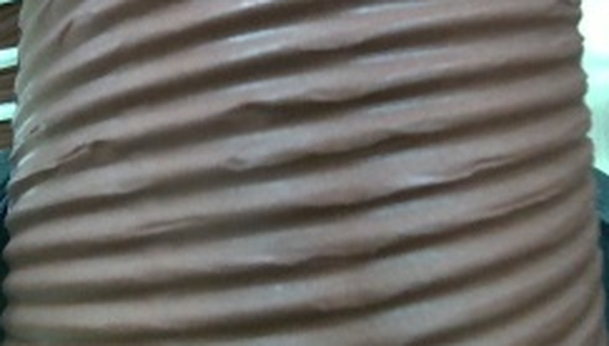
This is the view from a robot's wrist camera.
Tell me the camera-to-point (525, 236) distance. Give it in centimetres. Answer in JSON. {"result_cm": 5.8}
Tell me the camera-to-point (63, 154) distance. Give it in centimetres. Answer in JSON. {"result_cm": 5.8}
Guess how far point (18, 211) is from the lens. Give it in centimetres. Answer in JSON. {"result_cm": 6.2}
